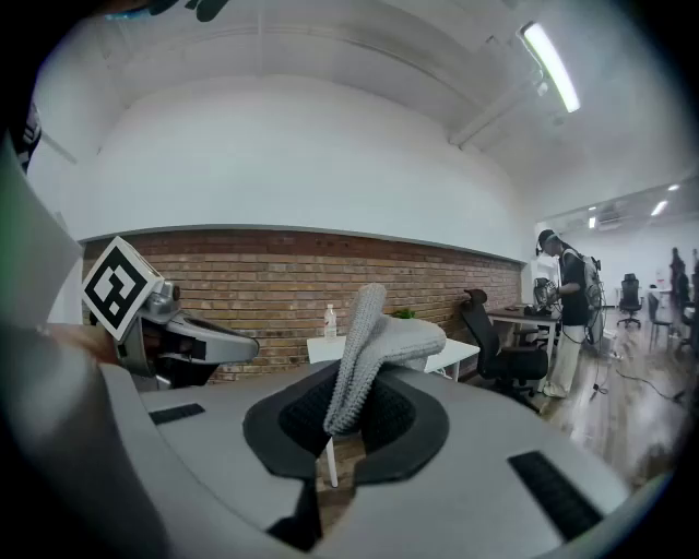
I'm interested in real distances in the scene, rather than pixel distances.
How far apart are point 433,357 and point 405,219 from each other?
929mm

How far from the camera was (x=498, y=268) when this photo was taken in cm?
178.4

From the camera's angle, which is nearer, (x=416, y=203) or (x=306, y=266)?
(x=306, y=266)

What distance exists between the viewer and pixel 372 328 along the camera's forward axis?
0.105m

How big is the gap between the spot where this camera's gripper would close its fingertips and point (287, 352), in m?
1.044

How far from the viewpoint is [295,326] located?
1.002m

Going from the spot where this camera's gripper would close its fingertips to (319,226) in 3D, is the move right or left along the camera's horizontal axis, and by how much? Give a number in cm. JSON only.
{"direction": "left", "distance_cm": 17.8}

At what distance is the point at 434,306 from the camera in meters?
1.356

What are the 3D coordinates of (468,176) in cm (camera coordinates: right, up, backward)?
(136.9, 119.1, -150.5)

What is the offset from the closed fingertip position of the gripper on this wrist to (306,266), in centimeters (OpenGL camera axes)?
(-28.1, 12.7, -94.5)

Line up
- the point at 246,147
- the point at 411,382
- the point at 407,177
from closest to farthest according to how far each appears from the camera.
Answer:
1. the point at 411,382
2. the point at 246,147
3. the point at 407,177

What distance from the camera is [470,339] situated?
1.514 metres

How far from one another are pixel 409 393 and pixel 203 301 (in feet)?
4.030

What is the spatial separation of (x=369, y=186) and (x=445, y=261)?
97.4cm

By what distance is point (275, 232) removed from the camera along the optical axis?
1005mm

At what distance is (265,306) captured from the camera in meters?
0.957

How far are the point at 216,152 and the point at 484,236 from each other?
2.482 meters

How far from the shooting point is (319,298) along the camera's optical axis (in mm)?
1063

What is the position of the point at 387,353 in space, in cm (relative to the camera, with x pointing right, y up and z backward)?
(2.1, -4.2, -8.7)

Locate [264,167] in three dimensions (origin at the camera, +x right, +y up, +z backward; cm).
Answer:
(-53.7, 69.5, -85.4)

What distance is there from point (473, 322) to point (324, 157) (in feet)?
5.771

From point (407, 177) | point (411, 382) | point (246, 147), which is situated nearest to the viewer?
point (411, 382)

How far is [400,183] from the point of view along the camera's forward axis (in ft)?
3.819

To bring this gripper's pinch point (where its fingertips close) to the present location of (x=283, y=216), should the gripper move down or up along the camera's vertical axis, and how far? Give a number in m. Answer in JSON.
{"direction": "up", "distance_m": 0.409}

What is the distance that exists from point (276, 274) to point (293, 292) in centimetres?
15.2

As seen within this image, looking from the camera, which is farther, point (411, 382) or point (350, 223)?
point (350, 223)

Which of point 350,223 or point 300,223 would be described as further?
point 350,223
